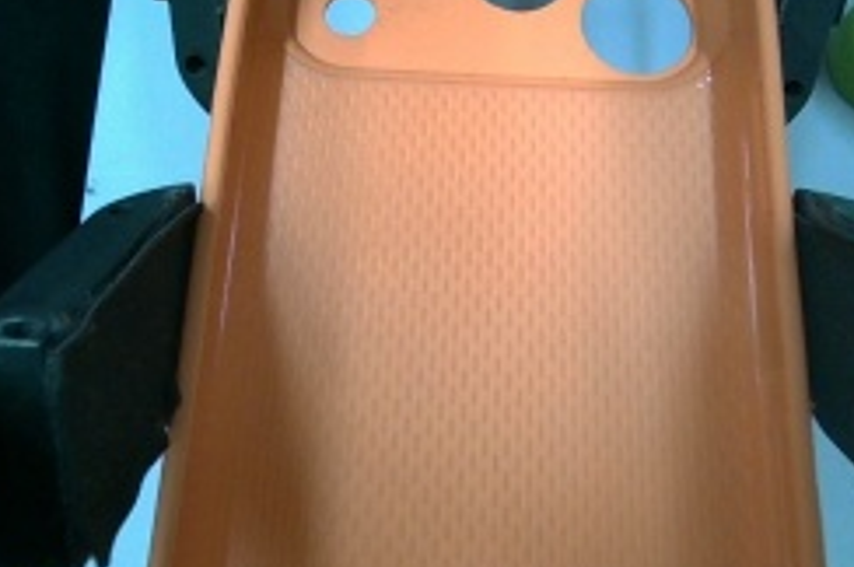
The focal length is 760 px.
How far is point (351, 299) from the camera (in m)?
0.09
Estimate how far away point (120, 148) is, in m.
0.19
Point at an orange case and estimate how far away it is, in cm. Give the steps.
Pixel: (491, 362)
Opposite edges: (208, 183), (785, 183)
Size in pixels = 785 - 208 = 577 px
Actual size: about 6.6 cm
Depth = focal length * actual size / size in pixels = 760 * 6.6 / 577 = 8.7 cm
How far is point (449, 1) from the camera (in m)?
0.10
